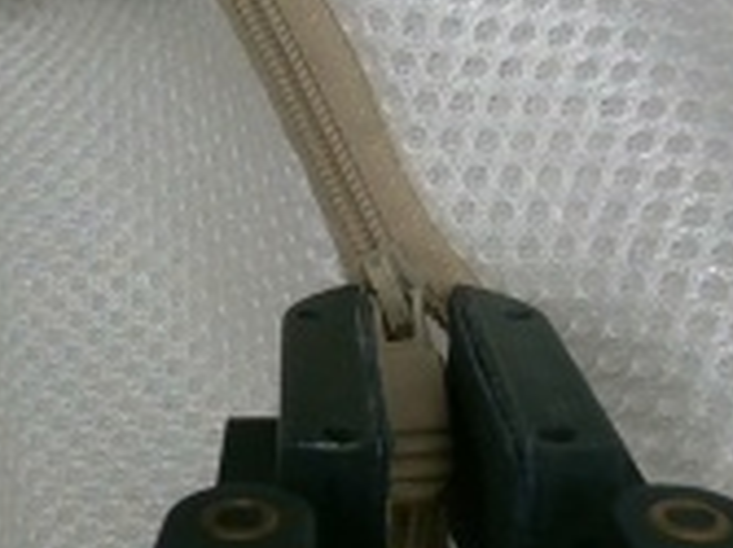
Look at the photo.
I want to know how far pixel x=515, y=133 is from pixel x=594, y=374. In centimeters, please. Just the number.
2.5

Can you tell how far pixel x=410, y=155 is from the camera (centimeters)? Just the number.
9.8

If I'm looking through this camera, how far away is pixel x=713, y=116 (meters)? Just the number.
0.103

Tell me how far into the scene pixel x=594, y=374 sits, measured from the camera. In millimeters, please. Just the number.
96

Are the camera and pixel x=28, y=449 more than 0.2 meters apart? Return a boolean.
False

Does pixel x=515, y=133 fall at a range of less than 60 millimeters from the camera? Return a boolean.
False

